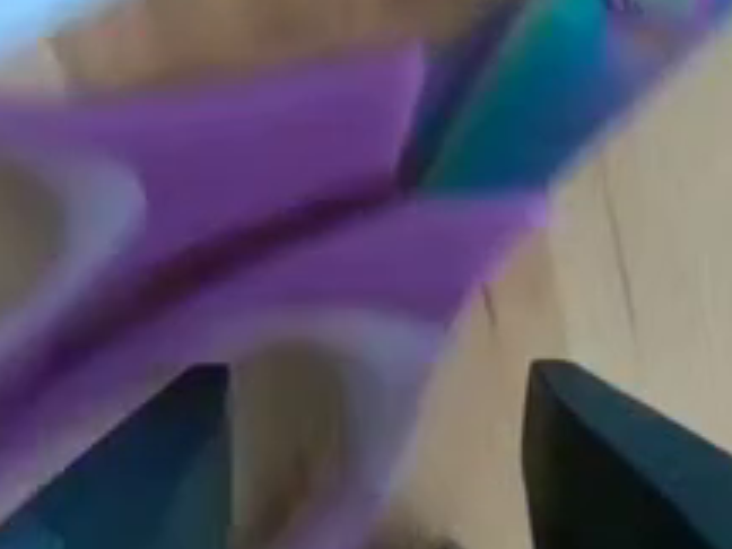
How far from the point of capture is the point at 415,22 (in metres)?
0.110

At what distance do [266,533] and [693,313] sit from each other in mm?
55

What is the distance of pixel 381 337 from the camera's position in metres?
0.119

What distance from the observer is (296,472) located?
0.411 feet

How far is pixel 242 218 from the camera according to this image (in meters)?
0.113

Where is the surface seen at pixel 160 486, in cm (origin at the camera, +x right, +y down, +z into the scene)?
(-1.5, 1.5, 7.7)

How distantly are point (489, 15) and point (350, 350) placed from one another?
38 mm

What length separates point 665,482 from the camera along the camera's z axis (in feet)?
0.259

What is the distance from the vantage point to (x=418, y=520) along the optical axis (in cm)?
13.1

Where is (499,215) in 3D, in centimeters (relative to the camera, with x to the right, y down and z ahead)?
(1.4, -0.6, 11.5)

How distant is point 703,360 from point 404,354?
35 millimetres

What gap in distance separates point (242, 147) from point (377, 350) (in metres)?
0.027

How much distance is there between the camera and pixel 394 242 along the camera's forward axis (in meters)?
0.114

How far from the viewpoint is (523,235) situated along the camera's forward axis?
12.0 cm

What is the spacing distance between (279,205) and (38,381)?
3.2 cm

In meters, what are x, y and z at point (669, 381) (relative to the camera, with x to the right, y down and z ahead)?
(0.034, 0.012, 0.130)

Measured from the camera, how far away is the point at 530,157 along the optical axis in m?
0.113
